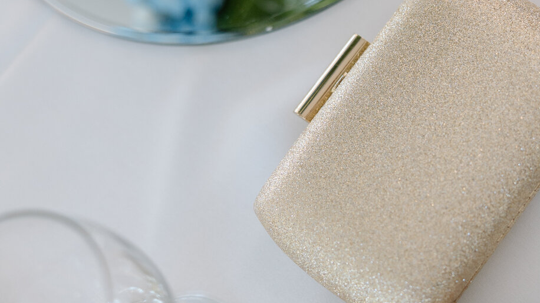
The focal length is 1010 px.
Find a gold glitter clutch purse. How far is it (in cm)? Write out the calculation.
Pixel: (431, 147)
Edge pixels: (319, 280), (539, 10)
Span in the image = √((539 - 319)² + (280 - 10)²) = 348 px
Real span ≈ 15.6 cm
Distance from the camera = focal length × real span / span in the image = 1010 × 15.6 / 348 = 45.3 cm
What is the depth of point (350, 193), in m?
0.456
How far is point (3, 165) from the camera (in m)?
0.541
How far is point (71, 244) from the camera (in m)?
0.448
